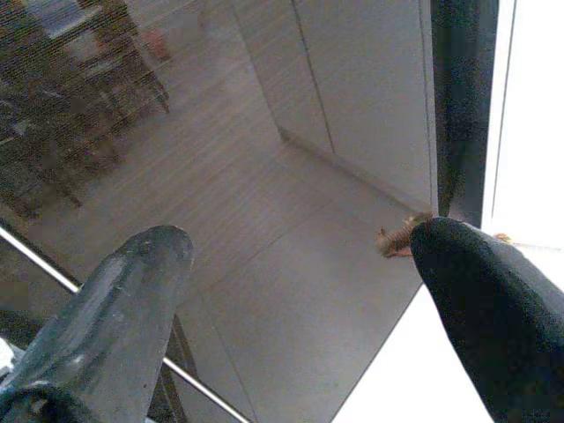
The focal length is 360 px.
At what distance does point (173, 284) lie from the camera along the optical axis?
84mm

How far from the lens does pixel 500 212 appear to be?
0.744 m

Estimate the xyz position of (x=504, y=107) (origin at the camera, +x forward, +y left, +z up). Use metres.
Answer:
(0.578, -0.361, 0.162)

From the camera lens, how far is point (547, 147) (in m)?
0.604

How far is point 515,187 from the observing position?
690mm

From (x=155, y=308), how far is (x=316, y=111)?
0.872 meters

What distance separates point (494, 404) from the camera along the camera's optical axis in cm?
7.0

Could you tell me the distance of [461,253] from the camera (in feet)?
0.263

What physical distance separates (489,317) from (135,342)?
0.227 feet

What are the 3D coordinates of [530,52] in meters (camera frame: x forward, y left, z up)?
(0.517, -0.361, 0.225)

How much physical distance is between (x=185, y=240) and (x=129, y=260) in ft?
0.080

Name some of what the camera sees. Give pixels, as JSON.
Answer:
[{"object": "reflecting door", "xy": [291, 177]}]

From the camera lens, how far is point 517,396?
0.066m

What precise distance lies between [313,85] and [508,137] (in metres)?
0.429

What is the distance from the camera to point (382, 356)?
2.447ft

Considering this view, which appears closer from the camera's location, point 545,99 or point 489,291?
point 489,291

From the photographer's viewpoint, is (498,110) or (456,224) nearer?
(456,224)

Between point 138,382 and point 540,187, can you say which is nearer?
point 138,382
